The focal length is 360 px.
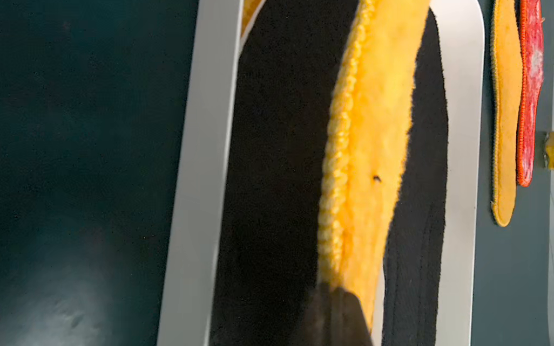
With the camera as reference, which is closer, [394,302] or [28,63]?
[28,63]

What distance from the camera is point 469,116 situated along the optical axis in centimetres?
21.1

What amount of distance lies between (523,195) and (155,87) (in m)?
0.444

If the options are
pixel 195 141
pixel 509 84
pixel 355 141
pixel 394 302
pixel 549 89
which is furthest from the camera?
pixel 549 89

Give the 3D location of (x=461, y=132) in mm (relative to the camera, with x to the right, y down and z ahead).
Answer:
(117, -24, 214)

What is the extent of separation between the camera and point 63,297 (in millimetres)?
121

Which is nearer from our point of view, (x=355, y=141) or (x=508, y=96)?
(x=355, y=141)

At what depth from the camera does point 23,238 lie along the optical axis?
112 millimetres

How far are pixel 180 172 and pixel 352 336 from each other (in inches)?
3.09

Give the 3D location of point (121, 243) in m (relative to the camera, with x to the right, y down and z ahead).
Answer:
(-0.047, 0.019, 0.128)

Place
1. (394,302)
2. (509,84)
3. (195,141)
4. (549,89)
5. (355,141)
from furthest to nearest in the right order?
(549,89) → (509,84) → (394,302) → (195,141) → (355,141)

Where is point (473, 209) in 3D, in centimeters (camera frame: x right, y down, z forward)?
(12.2, 2.1, 21.6)

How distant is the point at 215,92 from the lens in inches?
4.41

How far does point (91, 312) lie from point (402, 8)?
0.426 ft

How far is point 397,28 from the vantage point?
106 millimetres

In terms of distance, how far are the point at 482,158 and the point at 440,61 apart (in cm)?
15.6

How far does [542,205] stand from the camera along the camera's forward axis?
18.66 inches

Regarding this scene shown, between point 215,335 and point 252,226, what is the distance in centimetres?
3.2

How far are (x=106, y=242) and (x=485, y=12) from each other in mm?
339

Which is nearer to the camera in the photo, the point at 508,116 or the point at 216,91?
the point at 216,91

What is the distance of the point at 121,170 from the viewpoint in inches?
4.88

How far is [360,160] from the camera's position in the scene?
96 mm

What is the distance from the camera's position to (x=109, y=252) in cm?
12.6
